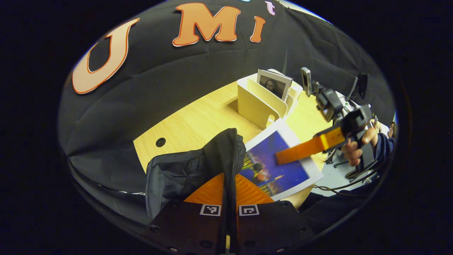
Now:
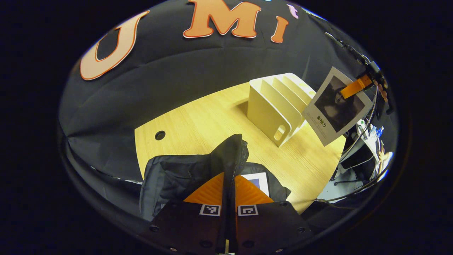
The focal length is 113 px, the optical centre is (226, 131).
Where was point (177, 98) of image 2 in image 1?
[170, 105]
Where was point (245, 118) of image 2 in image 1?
[237, 115]
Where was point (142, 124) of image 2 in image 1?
[140, 134]
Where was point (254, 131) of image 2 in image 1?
[247, 124]
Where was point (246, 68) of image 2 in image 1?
[230, 70]
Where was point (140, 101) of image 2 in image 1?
[136, 111]
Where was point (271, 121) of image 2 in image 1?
[261, 113]
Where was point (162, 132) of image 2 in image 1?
[162, 139]
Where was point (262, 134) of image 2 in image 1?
[254, 126]
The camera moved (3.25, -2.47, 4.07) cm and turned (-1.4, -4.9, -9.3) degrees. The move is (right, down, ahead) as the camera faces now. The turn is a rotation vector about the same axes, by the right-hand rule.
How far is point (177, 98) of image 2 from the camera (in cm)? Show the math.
In image 1: (170, 105)
Lens distortion: too large to triangulate
Depth ~ 53.7 cm
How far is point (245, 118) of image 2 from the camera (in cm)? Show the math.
In image 1: (237, 115)
Lens distortion: small
Corrected for the turn = (237, 115) rotated by (1.4, 4.9, 9.3) degrees = (250, 115)
Disparity in x = 250 - 245 = 5 px, too small to triangulate
Depth ~ 54.3 cm
